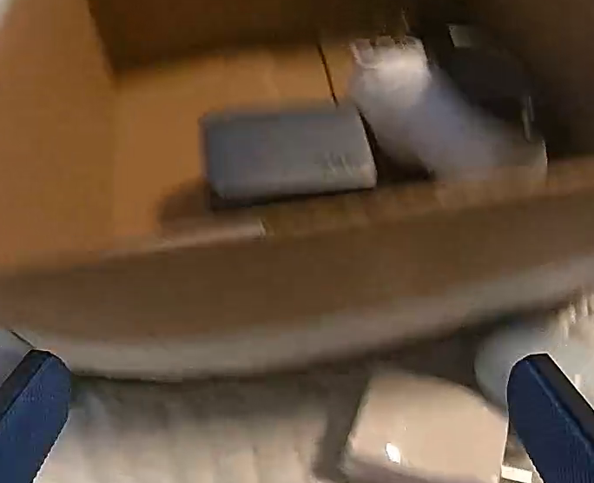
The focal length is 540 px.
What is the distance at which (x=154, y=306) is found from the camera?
0.120m

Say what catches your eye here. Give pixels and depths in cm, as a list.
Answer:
- white oval case (580,361): 16.1 cm
- white bottle (437,123): 17.9 cm
- white charger block (424,440): 15.0 cm
- grey flat case (286,158): 19.3 cm
- brown cardboard box (151,97): 25.6 cm

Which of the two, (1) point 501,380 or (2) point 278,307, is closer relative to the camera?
(2) point 278,307

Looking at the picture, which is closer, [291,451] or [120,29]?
[291,451]

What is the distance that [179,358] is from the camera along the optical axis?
0.153 meters

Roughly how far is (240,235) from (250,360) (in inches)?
2.87

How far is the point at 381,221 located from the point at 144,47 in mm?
206

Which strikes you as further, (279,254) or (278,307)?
(278,307)

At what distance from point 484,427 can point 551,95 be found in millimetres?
138

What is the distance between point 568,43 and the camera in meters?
0.182

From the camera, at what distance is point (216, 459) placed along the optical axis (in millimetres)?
168

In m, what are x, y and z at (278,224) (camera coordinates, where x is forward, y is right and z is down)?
(0.102, -0.004, -0.003)

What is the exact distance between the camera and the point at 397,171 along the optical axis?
0.664ft

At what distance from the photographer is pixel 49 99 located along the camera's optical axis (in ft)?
0.579

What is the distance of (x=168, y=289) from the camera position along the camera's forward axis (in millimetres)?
114

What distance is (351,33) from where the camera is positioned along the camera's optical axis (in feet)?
0.893

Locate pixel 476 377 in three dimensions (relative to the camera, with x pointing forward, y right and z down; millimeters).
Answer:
(173, 61, 47)

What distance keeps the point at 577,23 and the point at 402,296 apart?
13.0cm
